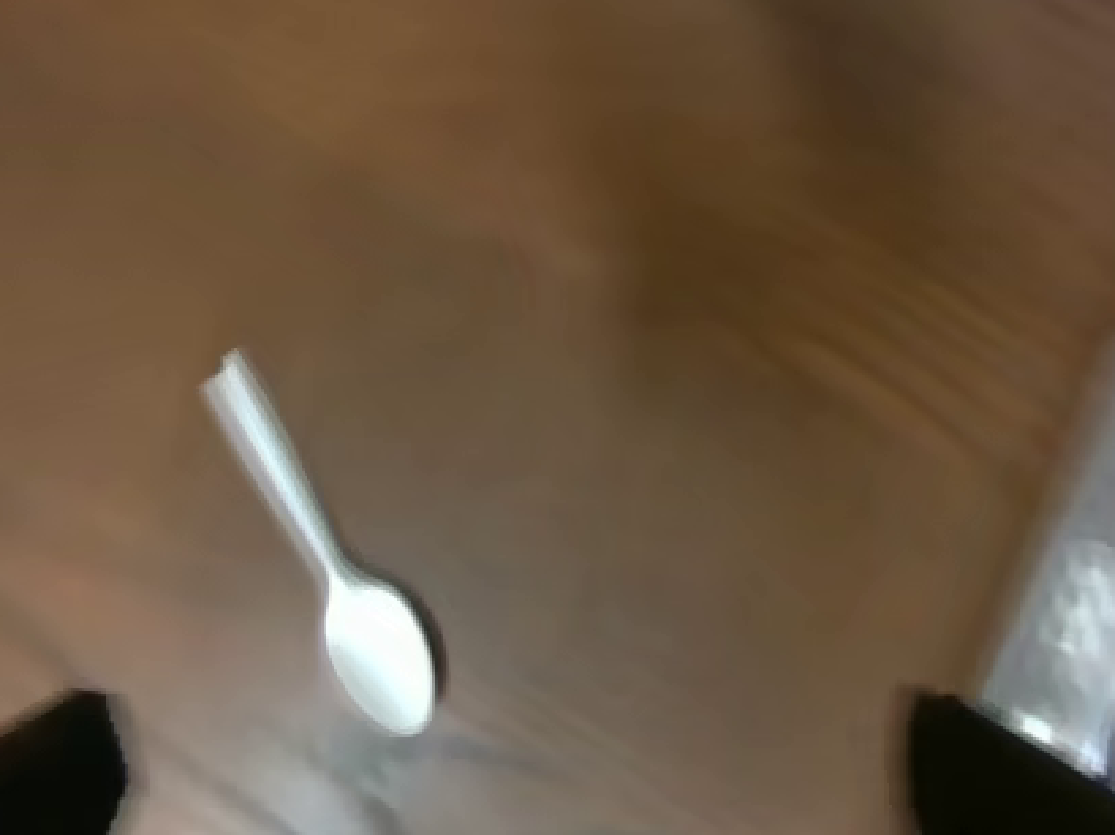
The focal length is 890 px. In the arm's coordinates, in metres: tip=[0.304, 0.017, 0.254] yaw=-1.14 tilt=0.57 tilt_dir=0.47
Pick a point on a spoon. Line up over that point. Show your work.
Spoon: pixel (373, 632)
Going straight down, the gripper lands at: (517, 583)
Error right in the image: about -0.057 m
Error up in the image: about -0.020 m
Image right, in the arm's axes = (cos(yaw), sin(yaw)) = (cos(-1.14), sin(-1.14)) = (0.418, -0.909)
Image up, in the arm's axes = (-sin(yaw), cos(yaw)) = (0.909, 0.418)
Move = error right * image right + error up * image up = -0.057 * (0.418, -0.909) + (-0.020) * (0.909, 0.418) = (-0.042, 0.043) m
New position = tip + move = (0.304, 0.017) + (-0.042, 0.043) = (0.262, 0.060) m
Distance to move = sqrt((-0.042)^2 + 0.043^2) = 0.060 m
Lined up already (within 0.02 m)? 0.060 >= 0.02, so no
